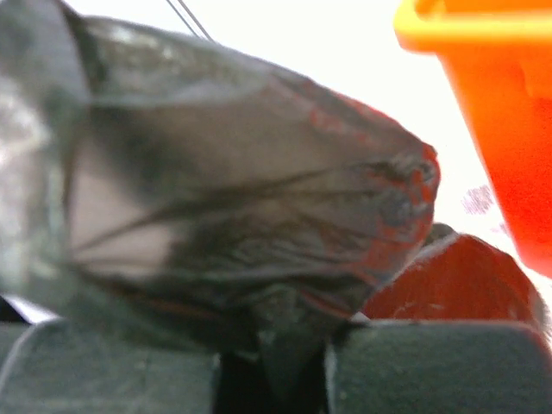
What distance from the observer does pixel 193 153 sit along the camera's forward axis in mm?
62

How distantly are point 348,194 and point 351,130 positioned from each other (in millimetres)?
12

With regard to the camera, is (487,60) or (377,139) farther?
(487,60)

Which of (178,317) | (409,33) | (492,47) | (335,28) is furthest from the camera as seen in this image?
(335,28)

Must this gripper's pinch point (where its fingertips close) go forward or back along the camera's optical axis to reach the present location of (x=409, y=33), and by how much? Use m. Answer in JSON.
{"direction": "forward", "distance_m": 0.102}

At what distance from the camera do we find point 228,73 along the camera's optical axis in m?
0.066

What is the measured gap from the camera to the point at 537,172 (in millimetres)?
287

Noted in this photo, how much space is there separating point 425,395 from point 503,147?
32.1 cm

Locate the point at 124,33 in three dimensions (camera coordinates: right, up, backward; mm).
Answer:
(-26, 29, -64)

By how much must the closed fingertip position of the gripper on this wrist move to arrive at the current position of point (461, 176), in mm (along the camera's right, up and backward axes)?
(299, 71, -452)

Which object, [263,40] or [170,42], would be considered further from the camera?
[263,40]

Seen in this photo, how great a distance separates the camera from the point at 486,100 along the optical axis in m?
0.260

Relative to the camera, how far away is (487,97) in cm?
25.7

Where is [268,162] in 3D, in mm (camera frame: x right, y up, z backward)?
(-1, 8, -65)

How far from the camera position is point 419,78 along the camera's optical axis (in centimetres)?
70.3

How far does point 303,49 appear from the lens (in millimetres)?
776

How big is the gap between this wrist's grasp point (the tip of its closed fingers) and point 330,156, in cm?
8.6

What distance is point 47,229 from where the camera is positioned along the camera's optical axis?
0.058m

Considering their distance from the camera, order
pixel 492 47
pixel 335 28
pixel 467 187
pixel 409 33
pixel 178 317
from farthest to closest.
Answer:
pixel 335 28 > pixel 467 187 > pixel 409 33 > pixel 492 47 > pixel 178 317

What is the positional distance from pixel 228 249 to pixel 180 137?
0.066 feet

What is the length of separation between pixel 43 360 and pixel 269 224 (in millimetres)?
39

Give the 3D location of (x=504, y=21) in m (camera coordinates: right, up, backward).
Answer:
(0.125, 0.102, -0.198)

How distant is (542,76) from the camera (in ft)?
0.647

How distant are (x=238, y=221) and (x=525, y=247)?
466 mm

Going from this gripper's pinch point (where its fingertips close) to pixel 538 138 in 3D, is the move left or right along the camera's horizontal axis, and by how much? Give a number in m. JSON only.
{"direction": "right", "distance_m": 0.180}

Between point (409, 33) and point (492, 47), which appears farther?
point (409, 33)

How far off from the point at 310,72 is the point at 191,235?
824 millimetres
